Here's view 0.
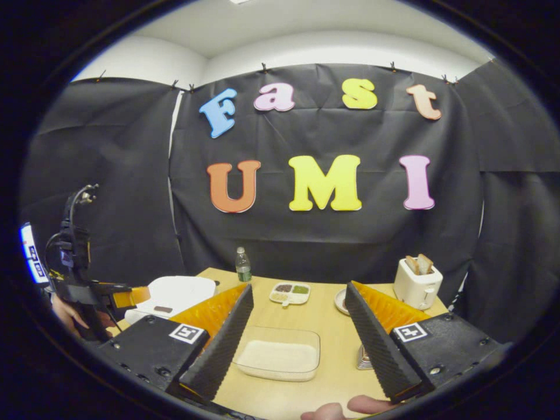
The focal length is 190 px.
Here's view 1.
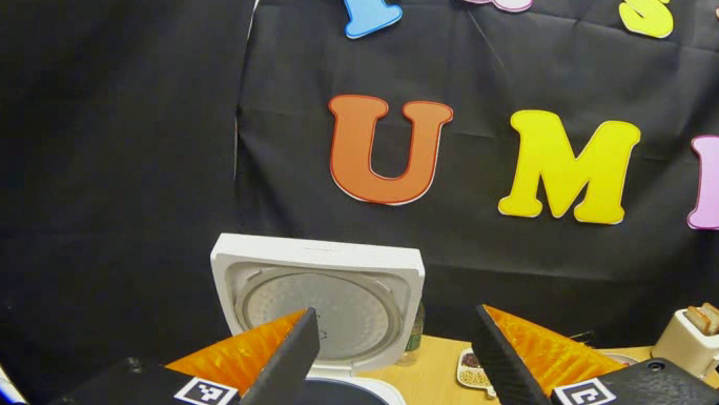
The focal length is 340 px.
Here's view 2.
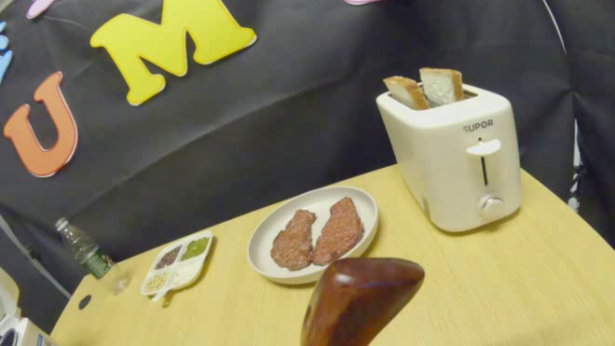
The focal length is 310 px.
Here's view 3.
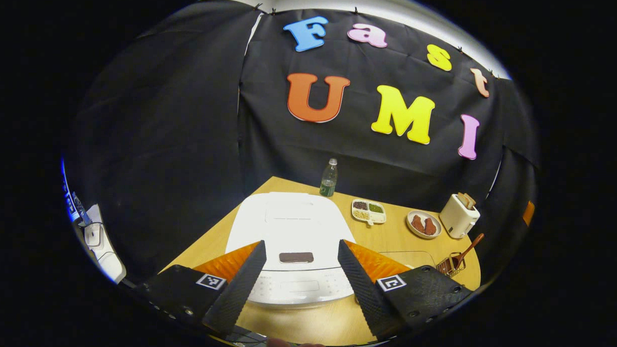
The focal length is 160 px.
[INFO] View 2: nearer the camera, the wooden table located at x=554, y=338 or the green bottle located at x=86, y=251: The wooden table.
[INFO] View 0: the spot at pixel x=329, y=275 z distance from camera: 0.886 m.
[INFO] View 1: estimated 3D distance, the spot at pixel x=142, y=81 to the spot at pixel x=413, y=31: 0.674 m.
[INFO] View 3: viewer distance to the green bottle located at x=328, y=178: 0.568 m.
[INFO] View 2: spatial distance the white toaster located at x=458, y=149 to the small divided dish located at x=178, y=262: 0.512 m.
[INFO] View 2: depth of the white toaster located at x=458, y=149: 0.263 m.
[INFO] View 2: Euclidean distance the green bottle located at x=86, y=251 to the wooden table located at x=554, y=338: 0.762 m.
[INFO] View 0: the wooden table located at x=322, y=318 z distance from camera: 0.531 m.
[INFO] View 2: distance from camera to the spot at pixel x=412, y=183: 0.387 m.
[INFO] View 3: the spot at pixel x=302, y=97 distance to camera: 0.698 m.
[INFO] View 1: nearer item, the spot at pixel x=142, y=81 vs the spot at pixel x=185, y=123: The spot at pixel x=142, y=81.
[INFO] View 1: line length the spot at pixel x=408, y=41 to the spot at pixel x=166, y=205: 0.753 m.
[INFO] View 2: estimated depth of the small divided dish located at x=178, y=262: 0.510 m.
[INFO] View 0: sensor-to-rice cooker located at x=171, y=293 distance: 0.410 m.
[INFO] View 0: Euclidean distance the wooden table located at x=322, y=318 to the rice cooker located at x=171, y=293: 0.492 m.
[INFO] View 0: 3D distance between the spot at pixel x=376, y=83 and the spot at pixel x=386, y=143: 0.505 m.
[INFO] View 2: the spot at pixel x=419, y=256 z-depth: 0.310 m.
